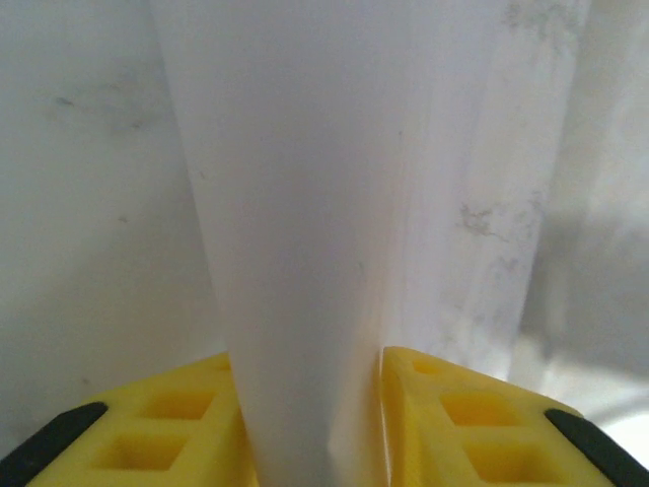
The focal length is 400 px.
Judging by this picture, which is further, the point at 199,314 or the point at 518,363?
the point at 518,363

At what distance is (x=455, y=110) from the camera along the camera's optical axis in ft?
0.564

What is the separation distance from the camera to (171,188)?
0.083 metres

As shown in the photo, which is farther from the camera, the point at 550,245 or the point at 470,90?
the point at 550,245

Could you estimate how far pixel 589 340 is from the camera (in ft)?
1.303

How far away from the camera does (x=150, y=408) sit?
6.7 centimetres

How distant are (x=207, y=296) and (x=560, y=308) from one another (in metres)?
0.420

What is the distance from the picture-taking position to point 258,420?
75 millimetres

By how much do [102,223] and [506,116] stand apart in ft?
0.705

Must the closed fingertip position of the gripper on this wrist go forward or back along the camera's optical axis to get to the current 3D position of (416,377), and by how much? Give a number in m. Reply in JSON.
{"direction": "back", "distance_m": 0.022}

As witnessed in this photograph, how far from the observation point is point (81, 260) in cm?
7.3

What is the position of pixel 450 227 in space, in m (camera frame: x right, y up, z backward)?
(0.064, 0.007, -0.198)

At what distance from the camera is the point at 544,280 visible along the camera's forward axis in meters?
0.407

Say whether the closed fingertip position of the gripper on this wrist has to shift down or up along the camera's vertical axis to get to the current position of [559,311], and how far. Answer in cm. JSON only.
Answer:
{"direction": "down", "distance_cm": 4.4}

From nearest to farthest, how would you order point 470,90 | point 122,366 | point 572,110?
point 122,366 < point 470,90 < point 572,110

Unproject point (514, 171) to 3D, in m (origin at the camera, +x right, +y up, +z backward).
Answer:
(0.123, 0.045, -0.253)

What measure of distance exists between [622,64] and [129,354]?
42.4cm

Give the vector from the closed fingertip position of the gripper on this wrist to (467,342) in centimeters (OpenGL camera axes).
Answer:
(9.6, -3.8, -17.1)

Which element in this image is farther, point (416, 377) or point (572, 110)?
point (572, 110)

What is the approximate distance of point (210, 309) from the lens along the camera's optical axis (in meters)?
0.098

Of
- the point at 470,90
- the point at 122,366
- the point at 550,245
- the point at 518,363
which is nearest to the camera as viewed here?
the point at 122,366

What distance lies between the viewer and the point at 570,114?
34.0 centimetres

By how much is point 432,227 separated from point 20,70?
0.157 meters

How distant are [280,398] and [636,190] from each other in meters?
0.400

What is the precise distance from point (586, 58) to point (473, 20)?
23.7 cm

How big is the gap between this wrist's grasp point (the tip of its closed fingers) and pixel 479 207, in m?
0.160

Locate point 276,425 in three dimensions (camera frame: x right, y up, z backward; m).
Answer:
(-0.009, -0.034, -0.074)
